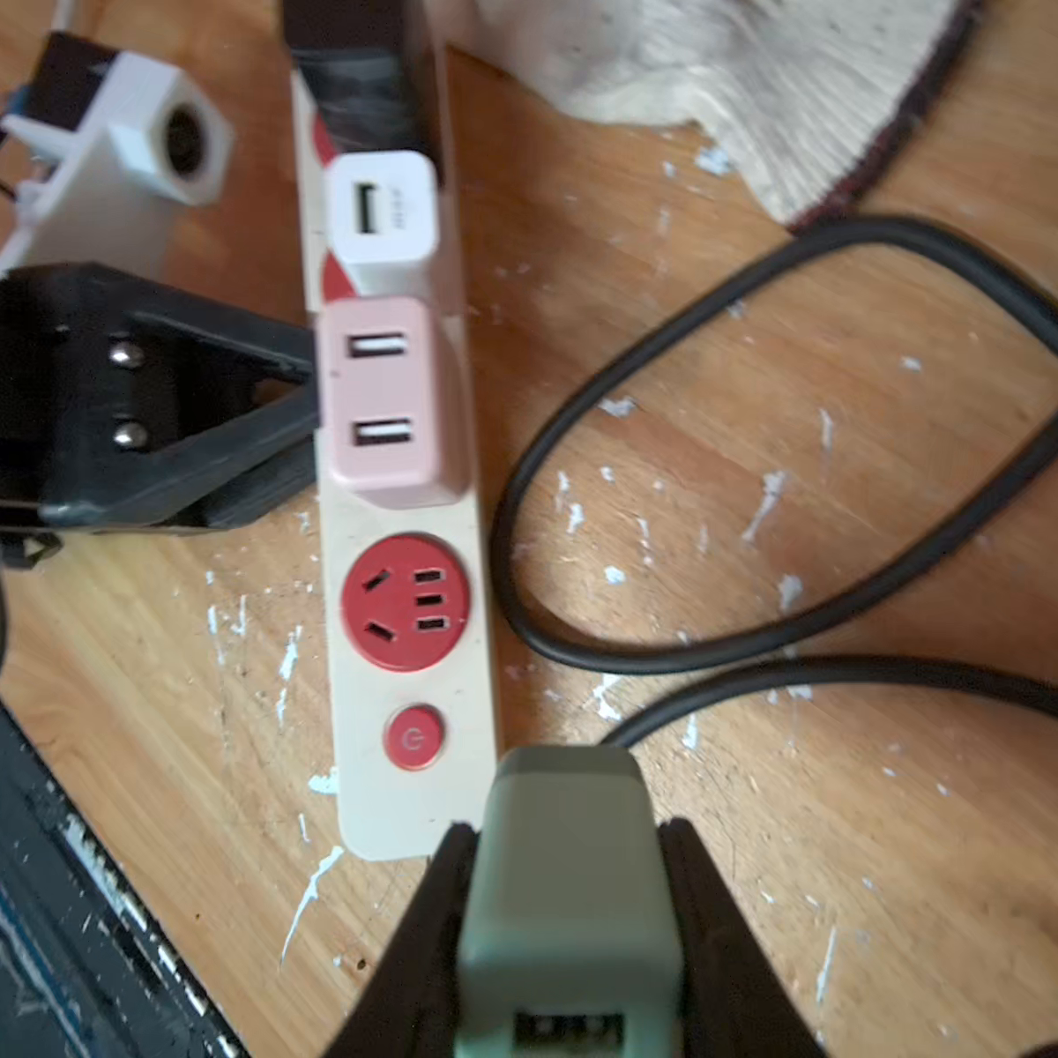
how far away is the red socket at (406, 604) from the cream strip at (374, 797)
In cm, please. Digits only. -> 5.4
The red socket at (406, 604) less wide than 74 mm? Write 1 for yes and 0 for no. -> 1
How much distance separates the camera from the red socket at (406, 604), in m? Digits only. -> 0.167
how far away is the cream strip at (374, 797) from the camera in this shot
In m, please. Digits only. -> 0.171
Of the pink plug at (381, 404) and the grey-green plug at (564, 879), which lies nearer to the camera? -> grey-green plug
